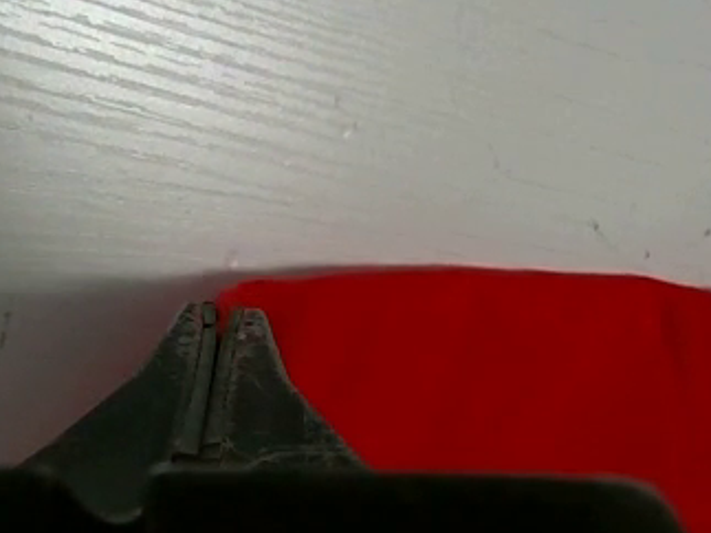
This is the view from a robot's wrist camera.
<question>From the camera, how far is the surface at (304, 51)?</question>
<answer>17.1 cm</answer>
<question>If I'm looking through this camera, how far away is the surface at (364, 159)?</question>
<answer>18.2 cm</answer>
<question>how far the surface at (366, 274) from the surface at (364, 159)</question>
<answer>2.5 cm</answer>
